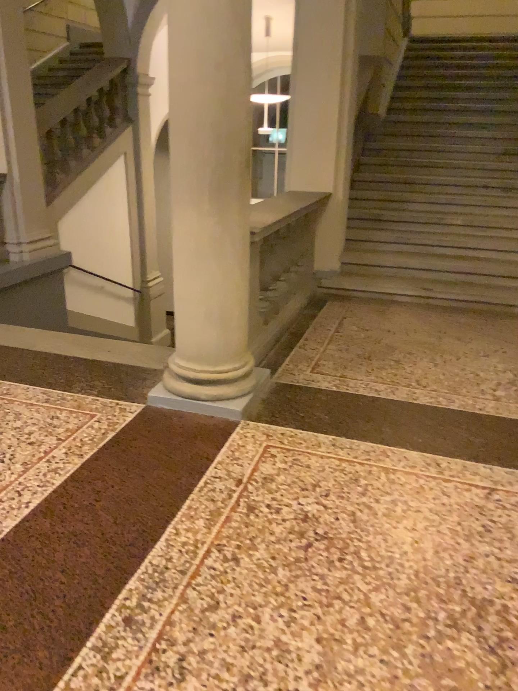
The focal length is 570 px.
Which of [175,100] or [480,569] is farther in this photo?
[175,100]

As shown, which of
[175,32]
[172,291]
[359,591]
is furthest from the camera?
[172,291]

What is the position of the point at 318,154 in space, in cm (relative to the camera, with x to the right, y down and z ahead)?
(50, -153, 477)

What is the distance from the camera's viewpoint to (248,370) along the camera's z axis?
297 cm

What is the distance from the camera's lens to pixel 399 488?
2348 millimetres

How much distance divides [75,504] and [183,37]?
1.97 metres

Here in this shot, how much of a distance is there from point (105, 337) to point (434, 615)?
9.01 feet

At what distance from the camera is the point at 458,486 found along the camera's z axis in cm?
238

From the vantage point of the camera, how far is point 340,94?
15.3 feet

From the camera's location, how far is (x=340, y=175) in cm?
487

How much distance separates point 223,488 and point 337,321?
7.55ft

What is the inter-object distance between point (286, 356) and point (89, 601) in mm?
2145

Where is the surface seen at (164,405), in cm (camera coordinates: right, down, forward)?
(-49, 35, 297)

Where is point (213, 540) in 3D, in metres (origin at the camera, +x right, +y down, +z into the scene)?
(-0.16, 0.72, 2.04)

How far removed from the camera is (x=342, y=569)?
191 cm

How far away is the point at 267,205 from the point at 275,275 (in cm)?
51

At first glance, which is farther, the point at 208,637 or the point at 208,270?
the point at 208,270

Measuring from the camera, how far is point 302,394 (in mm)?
3156

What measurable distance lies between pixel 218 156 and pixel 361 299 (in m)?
2.62

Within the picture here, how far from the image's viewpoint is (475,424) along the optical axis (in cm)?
289

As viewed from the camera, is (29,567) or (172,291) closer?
(29,567)

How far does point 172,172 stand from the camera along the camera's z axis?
2.62m

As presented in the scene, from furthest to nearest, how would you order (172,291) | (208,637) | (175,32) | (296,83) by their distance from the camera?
(296,83) > (172,291) > (175,32) > (208,637)
